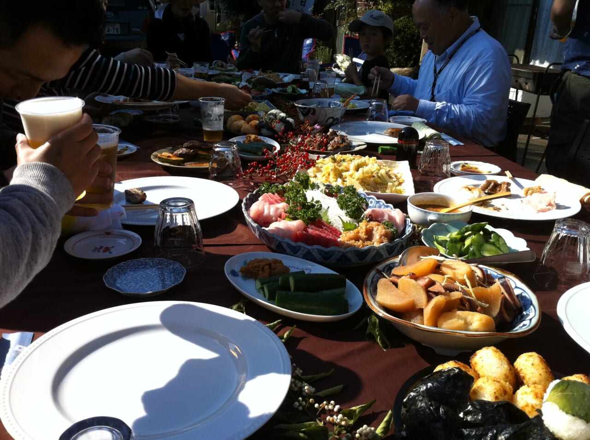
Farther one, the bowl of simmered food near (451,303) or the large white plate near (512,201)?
large white plate
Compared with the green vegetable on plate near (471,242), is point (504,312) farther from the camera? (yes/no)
No
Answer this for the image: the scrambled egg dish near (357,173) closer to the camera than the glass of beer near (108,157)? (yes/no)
No
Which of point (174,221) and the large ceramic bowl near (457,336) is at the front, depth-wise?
large ceramic bowl near (457,336)
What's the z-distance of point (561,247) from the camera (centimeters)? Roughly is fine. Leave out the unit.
105
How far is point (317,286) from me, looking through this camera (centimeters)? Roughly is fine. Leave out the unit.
94
